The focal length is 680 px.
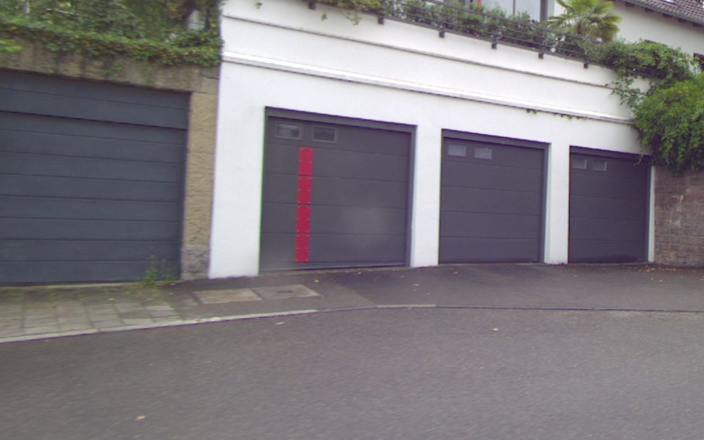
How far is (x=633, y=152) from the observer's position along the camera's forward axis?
14.6 m

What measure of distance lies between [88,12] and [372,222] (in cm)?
518

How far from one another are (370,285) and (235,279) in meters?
1.91

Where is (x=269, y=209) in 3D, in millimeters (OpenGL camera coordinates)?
(-1244, 157, -11091)

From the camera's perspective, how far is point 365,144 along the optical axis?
11745mm

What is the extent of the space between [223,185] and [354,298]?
3024mm

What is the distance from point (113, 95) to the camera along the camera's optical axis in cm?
1019

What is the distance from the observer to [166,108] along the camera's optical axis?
412 inches

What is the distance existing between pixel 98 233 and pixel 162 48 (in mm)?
2660

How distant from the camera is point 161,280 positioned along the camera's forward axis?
996 centimetres

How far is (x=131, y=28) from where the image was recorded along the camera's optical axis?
10442mm

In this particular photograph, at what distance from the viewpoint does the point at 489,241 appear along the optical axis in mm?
12989

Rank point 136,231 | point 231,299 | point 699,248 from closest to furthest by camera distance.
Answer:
point 231,299, point 136,231, point 699,248

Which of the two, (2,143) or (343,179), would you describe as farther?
(343,179)

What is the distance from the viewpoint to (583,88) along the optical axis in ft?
45.6

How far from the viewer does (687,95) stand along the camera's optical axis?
12924mm

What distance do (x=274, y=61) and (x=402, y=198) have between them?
313 cm

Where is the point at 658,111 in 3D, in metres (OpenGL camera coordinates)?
(6.27, 2.13, -13.12)

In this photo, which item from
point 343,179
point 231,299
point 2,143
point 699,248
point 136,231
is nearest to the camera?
point 231,299

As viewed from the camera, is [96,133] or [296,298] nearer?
[296,298]

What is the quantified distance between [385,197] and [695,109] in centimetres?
654

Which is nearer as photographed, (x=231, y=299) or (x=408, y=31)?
(x=231, y=299)

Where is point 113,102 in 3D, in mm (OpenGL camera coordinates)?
(-3277, 1599, -10181)
